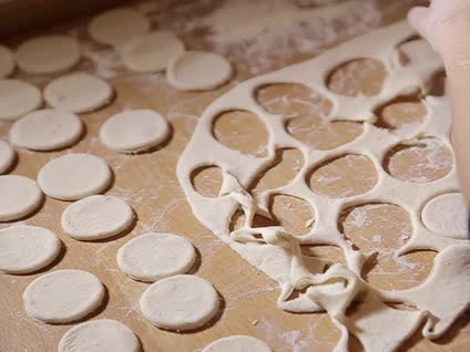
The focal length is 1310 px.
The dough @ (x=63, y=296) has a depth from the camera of 113.4 cm.
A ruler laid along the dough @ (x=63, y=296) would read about 7.0 cm.
